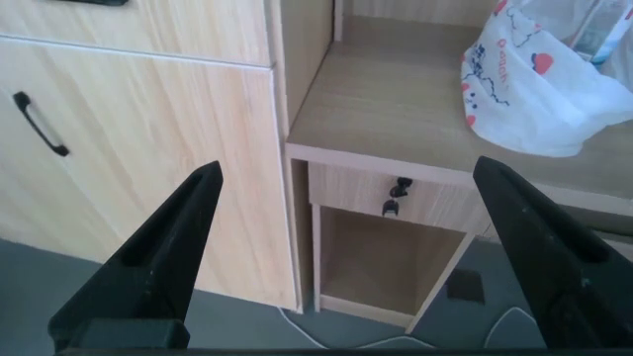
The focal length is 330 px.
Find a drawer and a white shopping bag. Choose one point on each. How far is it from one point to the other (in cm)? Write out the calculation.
Drawer: at (212, 30), depth ≈ 37.0 cm
White shopping bag: at (541, 102), depth ≈ 39.5 cm
Offset in the image plane ≈ 40.2 cm
Depth offset = 39.5 - 37.0 = 2.5 cm
Total distance = √(offset in the image plane² + depth offset²) = √(40.2² + 2.5²) = 40.3 cm
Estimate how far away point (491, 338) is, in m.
1.00
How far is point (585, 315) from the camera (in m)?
0.07
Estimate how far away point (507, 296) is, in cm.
108.2
